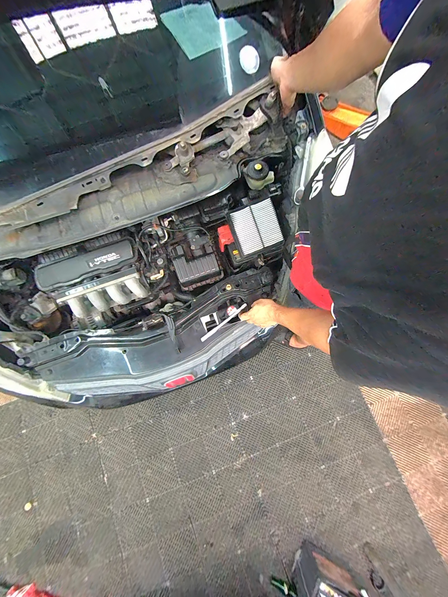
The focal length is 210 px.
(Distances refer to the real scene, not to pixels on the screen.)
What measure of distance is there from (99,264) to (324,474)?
1.629 m

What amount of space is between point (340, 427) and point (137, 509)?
52.22 inches

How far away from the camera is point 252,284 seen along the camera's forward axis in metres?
0.743

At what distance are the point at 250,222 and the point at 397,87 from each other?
499mm

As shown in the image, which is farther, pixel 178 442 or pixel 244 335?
pixel 178 442

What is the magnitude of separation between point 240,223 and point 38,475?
6.170 ft

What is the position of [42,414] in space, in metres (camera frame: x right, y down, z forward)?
(-1.176, 0.752, 1.337)

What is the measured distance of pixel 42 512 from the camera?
1.235 metres

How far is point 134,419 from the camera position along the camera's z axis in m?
1.310

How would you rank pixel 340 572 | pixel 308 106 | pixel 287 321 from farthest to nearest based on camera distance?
pixel 340 572, pixel 308 106, pixel 287 321

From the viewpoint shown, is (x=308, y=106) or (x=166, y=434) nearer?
(x=308, y=106)

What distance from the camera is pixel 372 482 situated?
1248 millimetres

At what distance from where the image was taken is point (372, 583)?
1.158 meters

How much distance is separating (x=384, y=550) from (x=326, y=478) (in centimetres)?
47.7

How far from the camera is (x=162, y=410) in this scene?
131.9cm

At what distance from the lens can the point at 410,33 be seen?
0.665 feet

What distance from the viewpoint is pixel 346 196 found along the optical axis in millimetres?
232

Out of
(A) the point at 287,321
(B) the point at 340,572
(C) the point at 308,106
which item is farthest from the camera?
(B) the point at 340,572

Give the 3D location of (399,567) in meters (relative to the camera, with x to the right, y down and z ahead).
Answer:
(0.971, 1.490, 1.143)

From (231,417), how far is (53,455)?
1.129m

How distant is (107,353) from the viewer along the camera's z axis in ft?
2.402

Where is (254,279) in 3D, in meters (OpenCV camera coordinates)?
(0.110, -0.068, 0.742)

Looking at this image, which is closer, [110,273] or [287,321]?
[287,321]
